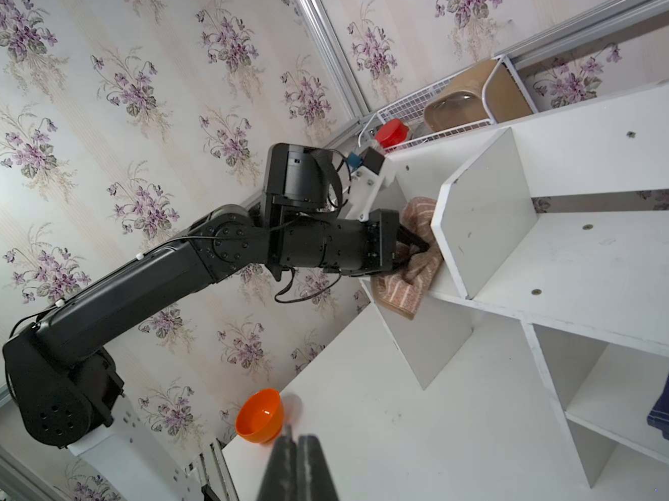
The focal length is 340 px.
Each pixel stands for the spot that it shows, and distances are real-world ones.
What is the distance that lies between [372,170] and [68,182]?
0.55 meters

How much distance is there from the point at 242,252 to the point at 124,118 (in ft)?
1.58

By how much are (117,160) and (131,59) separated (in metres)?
0.18

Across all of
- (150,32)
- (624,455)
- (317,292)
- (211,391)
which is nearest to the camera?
(624,455)

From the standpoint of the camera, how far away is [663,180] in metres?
0.32

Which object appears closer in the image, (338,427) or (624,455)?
(624,455)

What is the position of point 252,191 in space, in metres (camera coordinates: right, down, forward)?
(-0.192, -0.127, 0.771)

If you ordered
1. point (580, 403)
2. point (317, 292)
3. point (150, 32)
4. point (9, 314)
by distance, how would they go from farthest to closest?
point (317, 292) > point (150, 32) > point (9, 314) > point (580, 403)

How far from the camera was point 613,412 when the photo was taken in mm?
350

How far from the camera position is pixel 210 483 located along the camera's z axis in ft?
2.17

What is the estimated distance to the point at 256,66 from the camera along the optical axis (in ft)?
2.47

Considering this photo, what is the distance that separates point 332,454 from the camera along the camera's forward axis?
592 millimetres

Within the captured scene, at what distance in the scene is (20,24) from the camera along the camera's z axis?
1.683ft

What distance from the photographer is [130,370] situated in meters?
0.66

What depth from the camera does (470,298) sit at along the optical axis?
1.202 ft

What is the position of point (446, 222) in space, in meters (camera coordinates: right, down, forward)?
(0.103, -0.024, 0.339)

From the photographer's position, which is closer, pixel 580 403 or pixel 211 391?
pixel 580 403

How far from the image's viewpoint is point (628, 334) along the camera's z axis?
26.9cm

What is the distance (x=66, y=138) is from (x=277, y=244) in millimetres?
507

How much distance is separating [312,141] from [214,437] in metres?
0.71

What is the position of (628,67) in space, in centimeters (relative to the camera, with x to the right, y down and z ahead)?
(38.9, -22.9, 52.3)

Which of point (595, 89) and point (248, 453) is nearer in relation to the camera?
point (595, 89)

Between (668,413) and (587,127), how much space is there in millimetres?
230
